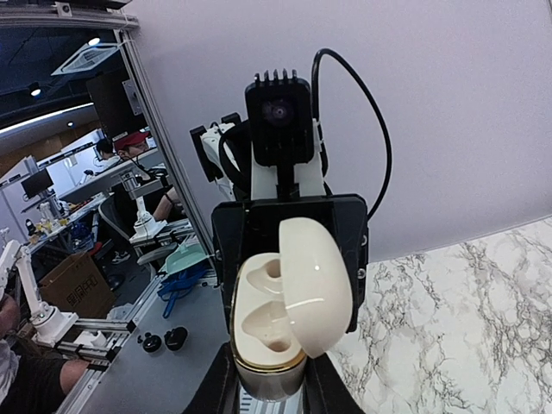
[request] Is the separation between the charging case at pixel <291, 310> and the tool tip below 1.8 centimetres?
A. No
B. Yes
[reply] A
